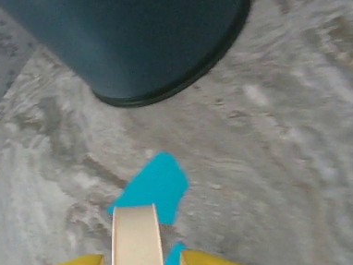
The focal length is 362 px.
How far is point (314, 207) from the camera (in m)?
0.246
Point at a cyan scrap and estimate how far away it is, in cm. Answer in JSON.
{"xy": [155, 187], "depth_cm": 33.2}
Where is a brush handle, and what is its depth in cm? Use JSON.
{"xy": [139, 249], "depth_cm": 15.8}
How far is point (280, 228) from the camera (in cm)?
25.2
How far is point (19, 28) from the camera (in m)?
0.652
